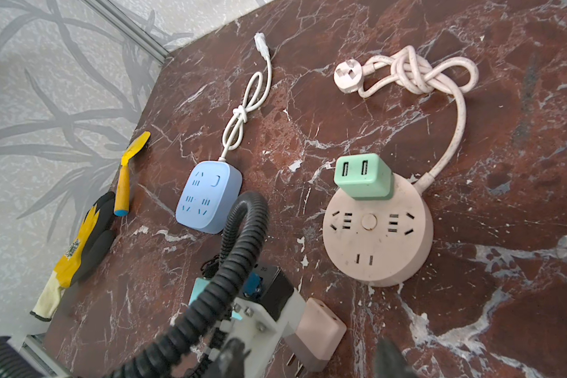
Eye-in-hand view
Would the centre of the photo get closer to the round pink power strip if the round pink power strip were nudged slightly leftward? Format: JSON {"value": "yes"}
Is the round pink power strip in the direction the gripper goes when it moves right in the camera image? Format: JSON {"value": "yes"}
